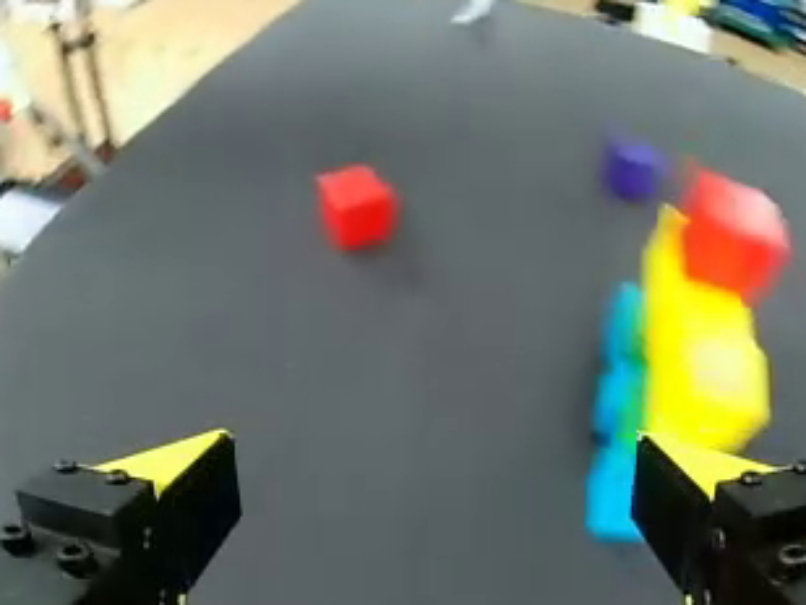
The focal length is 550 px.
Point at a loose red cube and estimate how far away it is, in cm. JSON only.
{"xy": [353, 204], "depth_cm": 28.4}
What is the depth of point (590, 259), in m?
0.32
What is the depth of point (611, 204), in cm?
36.5
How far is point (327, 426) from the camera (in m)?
0.22
